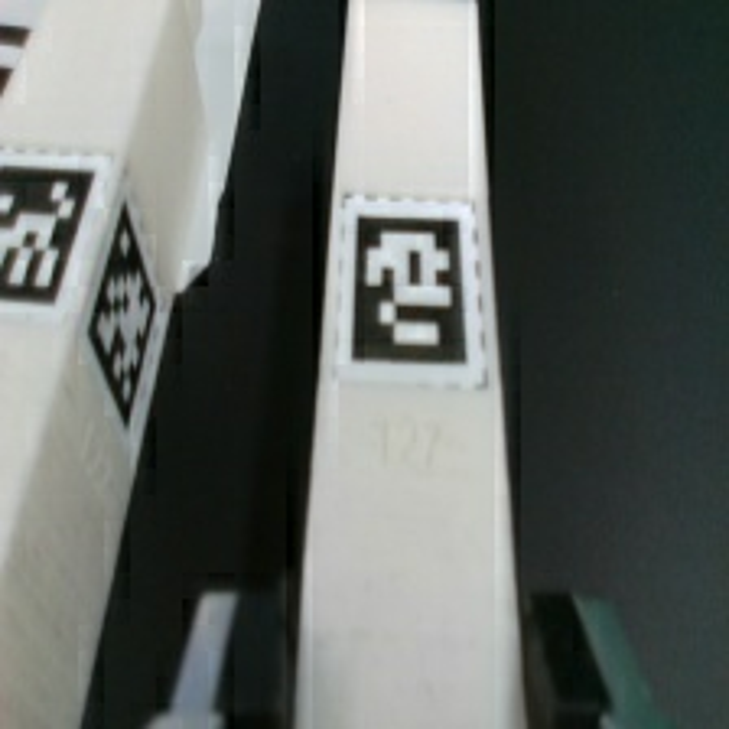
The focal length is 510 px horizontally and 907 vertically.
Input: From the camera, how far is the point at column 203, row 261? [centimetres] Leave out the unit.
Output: 13.2
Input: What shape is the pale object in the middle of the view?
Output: It is a long, straight bar with flat sides.
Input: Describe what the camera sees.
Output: Pale, off-white beams or blocks lie against a dark background, with black and white square-patterned markers stuck on them. One beam runs up the middle between two blurry gripper fingers at the bottom edge, and another stands to the left with markers on two of its faces. The picture is somewhat blurry.
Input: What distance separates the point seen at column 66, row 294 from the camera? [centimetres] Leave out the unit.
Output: 9.1
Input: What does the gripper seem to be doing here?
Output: It seems to be lining up to grasp, or already holding, the pale beam between its fingers.
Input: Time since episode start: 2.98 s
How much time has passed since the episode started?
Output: 2.98 s
